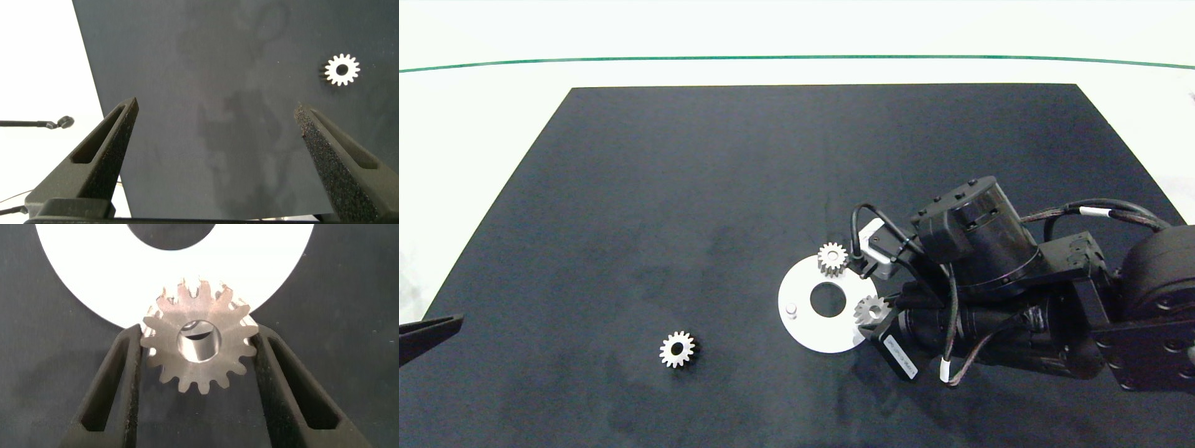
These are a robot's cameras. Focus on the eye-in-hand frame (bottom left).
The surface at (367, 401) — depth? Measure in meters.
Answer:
0.183 m
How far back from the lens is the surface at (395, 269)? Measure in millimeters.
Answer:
169 mm
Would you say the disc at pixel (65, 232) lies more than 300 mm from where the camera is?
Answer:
no
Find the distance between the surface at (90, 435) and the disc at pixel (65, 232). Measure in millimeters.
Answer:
117 mm
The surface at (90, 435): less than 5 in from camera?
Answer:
yes
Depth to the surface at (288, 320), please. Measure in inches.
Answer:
6.8 in
